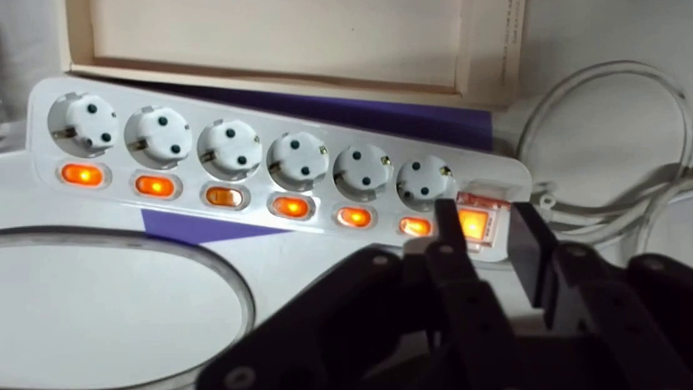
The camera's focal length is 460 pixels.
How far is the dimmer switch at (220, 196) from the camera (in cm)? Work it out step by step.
True span ~ 2.3 cm
Edge pixels: (205, 195), (243, 199)
Span in the image = sqrt((243 - 205)**2 + (199 - 195)**2) = 38 px
Distance from the camera = focal length * true span / span in the image = 460 * 2.3 / 38 = 27.8 cm
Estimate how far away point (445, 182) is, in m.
0.321
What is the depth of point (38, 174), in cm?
27.7
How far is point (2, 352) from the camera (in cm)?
32.9
